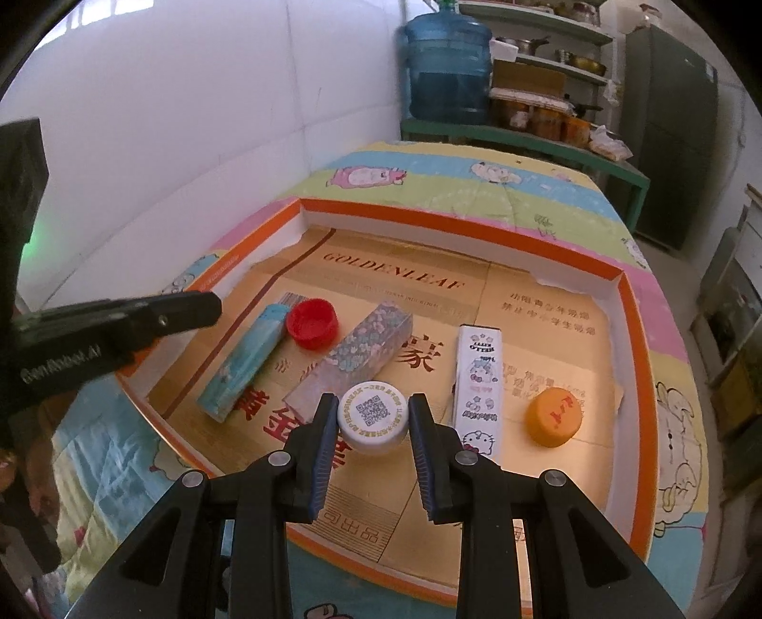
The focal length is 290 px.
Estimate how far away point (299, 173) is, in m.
0.415
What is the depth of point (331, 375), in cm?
13.8
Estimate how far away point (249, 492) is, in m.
0.061
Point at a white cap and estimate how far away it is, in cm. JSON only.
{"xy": [374, 409], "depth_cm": 11.5}
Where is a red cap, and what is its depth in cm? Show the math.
Position in the image: (310, 321)
Opposite edges: (289, 332), (336, 315)
Size in pixels = sqrt((336 - 289)^2 + (332 - 315)^2) = 50 px
Physical size: about 3.0 cm
Distance = focal length * physical size / size in pixels = 290 * 3.0 / 50 = 17.4 cm
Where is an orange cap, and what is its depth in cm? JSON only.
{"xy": [554, 413], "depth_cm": 12.1}
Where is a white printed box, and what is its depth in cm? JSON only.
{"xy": [477, 407], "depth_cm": 12.9}
